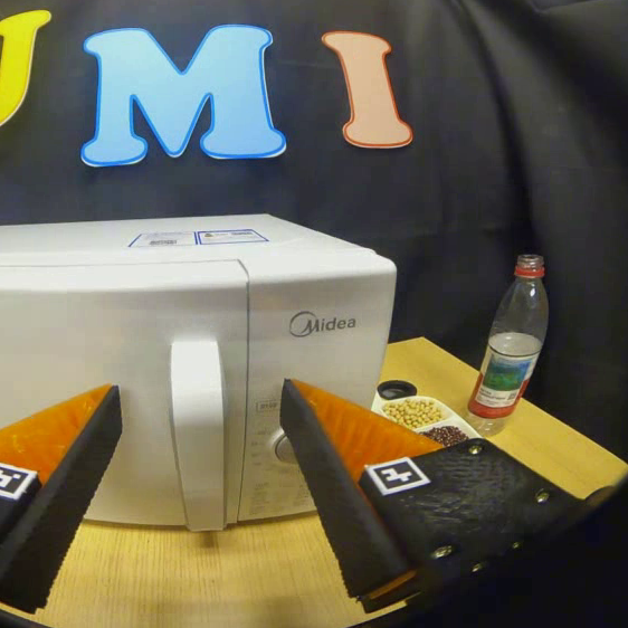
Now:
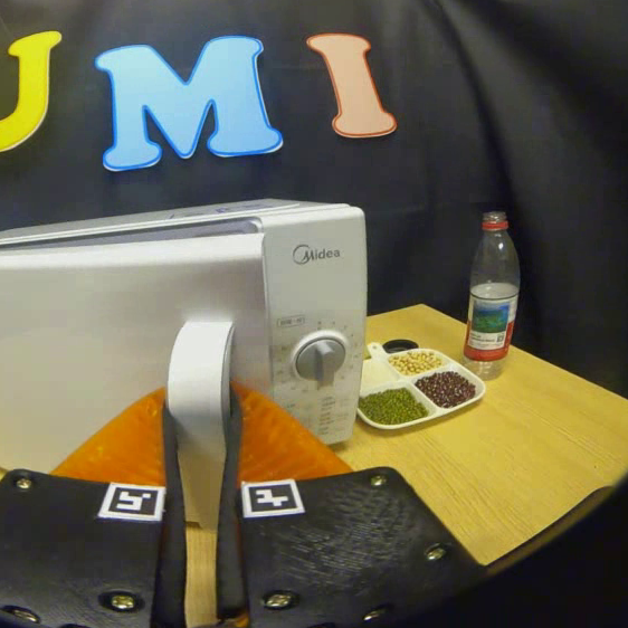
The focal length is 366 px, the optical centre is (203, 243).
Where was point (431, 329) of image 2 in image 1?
[433, 370]
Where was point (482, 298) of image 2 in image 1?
[501, 354]
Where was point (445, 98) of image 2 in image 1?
[466, 111]
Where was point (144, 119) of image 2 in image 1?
[132, 110]
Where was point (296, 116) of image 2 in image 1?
[303, 119]
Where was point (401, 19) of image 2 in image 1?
[426, 23]
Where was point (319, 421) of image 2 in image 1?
[296, 498]
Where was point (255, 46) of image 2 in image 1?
[264, 38]
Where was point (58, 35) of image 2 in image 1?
[48, 14]
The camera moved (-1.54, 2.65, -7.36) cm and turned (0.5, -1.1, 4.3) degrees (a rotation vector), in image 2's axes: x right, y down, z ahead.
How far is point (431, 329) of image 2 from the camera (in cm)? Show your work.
Match in image 1: (433, 370)
Lens distortion: too large to triangulate
Estimated depth ≈ 44.1 cm
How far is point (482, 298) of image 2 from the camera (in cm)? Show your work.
Match in image 1: (501, 354)
Lens distortion: too large to triangulate
Estimated depth ≈ 29.5 cm
